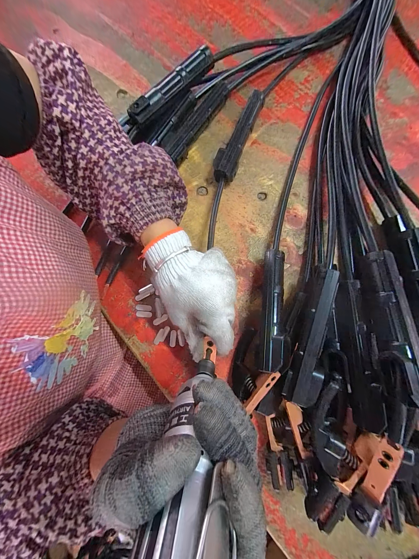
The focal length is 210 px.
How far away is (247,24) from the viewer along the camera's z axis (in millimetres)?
391

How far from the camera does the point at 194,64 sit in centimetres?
31.3

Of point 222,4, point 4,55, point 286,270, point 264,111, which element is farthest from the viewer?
point 222,4

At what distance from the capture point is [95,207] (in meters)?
0.264

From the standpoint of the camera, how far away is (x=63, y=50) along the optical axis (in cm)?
19.0

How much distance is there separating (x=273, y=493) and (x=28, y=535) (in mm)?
250

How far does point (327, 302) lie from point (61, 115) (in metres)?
0.328

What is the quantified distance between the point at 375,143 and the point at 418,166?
82mm

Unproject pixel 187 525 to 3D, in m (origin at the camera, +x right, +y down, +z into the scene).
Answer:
(-0.009, 0.103, 0.087)

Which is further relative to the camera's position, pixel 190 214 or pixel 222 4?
pixel 222 4

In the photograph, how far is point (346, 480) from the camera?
0.669ft

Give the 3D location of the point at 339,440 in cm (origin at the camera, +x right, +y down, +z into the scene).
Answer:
(13.3, 16.5, 21.4)

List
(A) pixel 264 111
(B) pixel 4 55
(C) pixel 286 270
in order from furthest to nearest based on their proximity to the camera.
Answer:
(A) pixel 264 111 → (C) pixel 286 270 → (B) pixel 4 55

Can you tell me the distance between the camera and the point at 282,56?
35.8 centimetres

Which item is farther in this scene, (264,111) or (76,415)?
(264,111)

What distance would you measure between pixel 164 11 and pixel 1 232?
56.2cm

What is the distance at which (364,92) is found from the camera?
13.45 inches

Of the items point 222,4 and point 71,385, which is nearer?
point 71,385

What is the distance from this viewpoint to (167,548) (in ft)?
0.265

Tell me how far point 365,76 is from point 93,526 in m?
0.665

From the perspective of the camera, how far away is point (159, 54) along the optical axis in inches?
15.62

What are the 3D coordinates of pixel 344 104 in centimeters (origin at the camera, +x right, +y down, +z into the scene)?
(22.0, -28.6, 34.0)

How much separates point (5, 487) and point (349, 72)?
69.1cm
